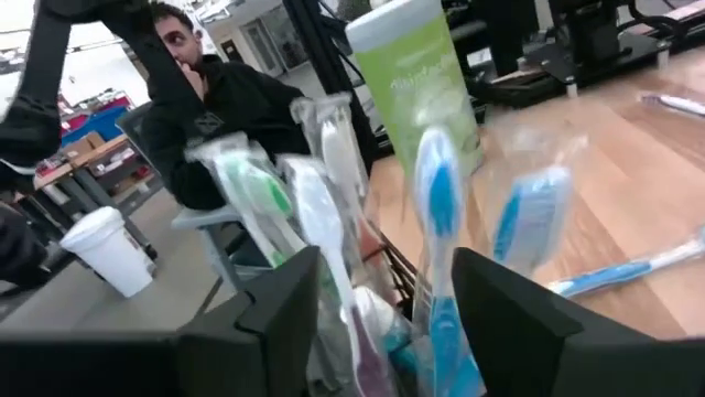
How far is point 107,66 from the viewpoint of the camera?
170.35 inches

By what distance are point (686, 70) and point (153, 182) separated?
162.29 inches

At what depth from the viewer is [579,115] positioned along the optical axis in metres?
0.447

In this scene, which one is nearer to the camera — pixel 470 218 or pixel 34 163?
pixel 470 218

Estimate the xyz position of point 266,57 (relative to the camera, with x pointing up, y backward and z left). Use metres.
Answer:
(1.883, -4.739, 1.154)

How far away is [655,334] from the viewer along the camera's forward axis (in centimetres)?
20.9

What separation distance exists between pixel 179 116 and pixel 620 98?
25.90 inches

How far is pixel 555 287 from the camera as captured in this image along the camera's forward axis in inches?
9.90

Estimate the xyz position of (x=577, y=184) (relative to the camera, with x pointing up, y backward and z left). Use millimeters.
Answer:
(15, -344, -218)

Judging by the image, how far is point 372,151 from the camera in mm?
600

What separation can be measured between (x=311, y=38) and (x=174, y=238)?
327.7 centimetres

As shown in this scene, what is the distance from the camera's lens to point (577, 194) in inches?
13.15

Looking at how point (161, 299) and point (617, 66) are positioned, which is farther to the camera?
point (161, 299)

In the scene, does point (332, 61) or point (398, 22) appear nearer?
point (398, 22)

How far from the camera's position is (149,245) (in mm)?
3092

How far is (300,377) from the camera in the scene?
8.4cm

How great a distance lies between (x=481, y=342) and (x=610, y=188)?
1.031 ft

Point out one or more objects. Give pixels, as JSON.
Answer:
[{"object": "green-and-white toothbrush", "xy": [248, 189]}, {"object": "blue-and-white toothbrush", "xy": [437, 210]}]
